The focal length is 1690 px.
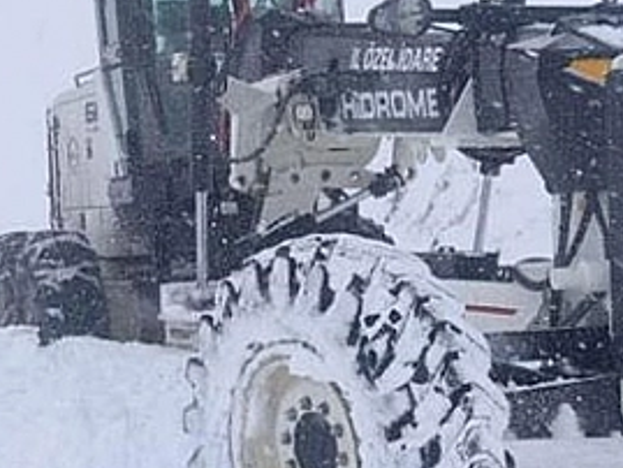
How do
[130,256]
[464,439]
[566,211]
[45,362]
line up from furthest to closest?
[130,256], [45,362], [566,211], [464,439]

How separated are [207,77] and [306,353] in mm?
2719

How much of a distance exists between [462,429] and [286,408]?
0.81 metres

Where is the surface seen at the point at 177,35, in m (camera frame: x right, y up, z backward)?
(-0.67, 0.99, -8.57)

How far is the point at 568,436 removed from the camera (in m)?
4.90

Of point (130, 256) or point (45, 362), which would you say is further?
point (130, 256)

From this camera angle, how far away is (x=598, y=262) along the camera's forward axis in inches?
205

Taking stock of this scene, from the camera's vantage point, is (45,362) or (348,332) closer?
(348,332)

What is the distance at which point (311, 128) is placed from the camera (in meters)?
6.59

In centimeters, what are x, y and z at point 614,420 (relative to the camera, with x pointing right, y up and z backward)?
(89, -55, -492)

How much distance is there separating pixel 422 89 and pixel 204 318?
1.10 metres

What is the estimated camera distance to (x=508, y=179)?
1481cm

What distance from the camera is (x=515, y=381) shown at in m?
5.01

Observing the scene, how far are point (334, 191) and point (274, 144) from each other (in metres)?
0.55

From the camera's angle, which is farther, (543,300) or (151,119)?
(151,119)

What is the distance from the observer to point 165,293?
8153 millimetres

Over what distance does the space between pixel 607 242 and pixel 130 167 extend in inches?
169

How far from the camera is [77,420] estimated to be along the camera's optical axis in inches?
263

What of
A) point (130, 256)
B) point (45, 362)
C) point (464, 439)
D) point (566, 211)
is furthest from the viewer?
point (130, 256)

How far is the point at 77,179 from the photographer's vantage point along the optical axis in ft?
32.3

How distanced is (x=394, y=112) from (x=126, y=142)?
3250mm

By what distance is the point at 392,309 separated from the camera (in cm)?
454

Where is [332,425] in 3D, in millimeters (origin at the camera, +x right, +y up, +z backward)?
(59, -547, -4845)
